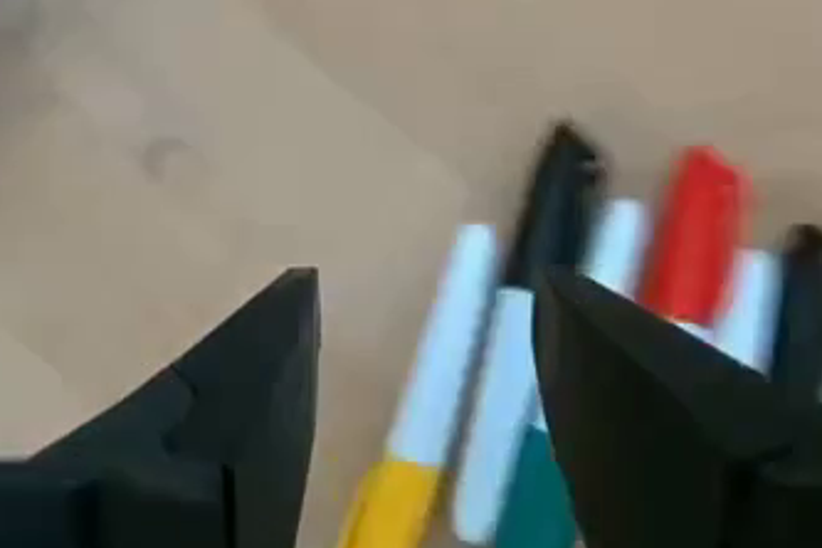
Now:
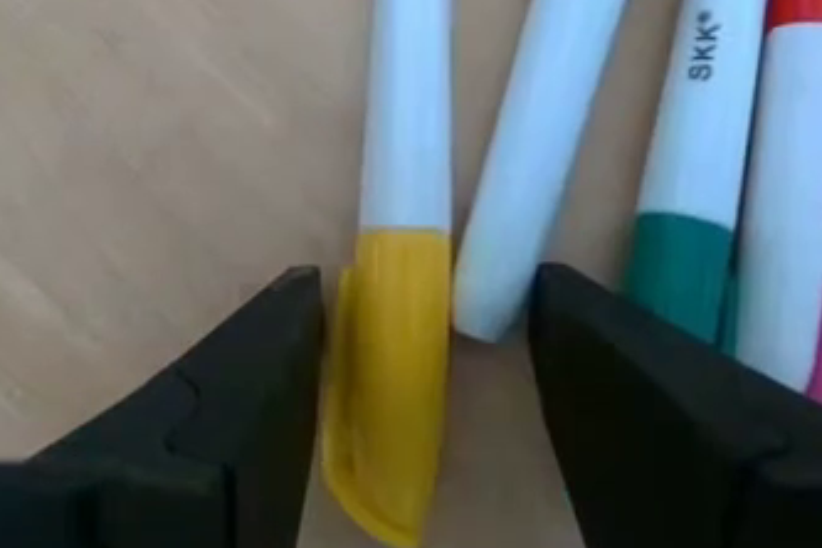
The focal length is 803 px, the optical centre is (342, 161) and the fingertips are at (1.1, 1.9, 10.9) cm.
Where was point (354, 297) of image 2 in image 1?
[365, 502]
